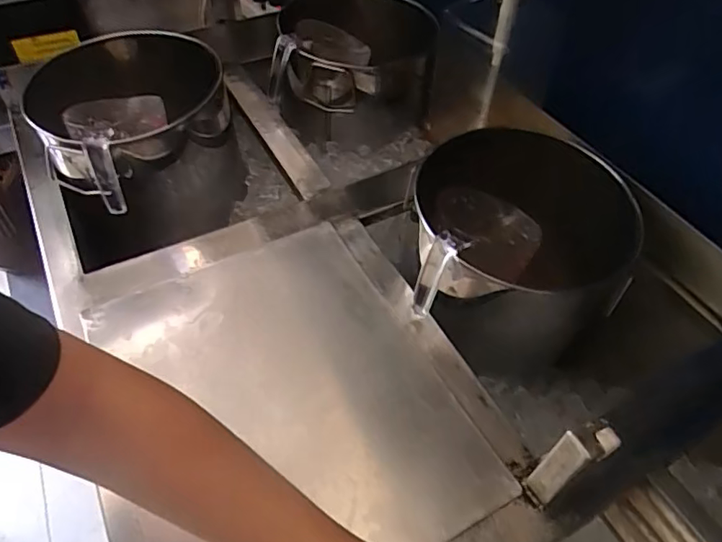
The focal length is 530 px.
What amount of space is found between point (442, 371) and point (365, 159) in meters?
0.34

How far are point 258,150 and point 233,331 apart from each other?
0.34 m

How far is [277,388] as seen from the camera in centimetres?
47.6

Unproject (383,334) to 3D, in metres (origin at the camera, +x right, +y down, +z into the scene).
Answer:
(0.022, 0.060, 0.512)

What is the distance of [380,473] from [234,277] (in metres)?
0.24

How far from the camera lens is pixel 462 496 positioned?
1.354 ft

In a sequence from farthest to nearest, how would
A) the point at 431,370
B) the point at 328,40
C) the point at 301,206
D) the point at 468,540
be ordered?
the point at 328,40
the point at 301,206
the point at 431,370
the point at 468,540

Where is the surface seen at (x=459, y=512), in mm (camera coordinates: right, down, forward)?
(75, 183, 406)

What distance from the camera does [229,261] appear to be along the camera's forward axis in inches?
21.69

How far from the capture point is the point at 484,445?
43.6 centimetres

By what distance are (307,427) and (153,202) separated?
1.246 feet

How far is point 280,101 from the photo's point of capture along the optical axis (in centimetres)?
81.8

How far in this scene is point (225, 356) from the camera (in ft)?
1.63

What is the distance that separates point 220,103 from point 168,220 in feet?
0.55

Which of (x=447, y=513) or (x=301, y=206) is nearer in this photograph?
(x=447, y=513)

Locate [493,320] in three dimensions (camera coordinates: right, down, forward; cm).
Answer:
(12.9, 4.8, 51.8)

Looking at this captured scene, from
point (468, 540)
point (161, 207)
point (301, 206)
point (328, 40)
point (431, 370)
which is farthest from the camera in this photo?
point (328, 40)

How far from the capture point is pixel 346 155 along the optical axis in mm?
723

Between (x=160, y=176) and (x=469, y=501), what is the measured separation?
20.34 inches

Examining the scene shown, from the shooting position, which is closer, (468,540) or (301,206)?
(468,540)

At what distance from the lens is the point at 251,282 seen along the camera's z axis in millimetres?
537

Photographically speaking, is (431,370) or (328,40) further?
(328,40)

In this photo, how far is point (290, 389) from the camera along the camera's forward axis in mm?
475
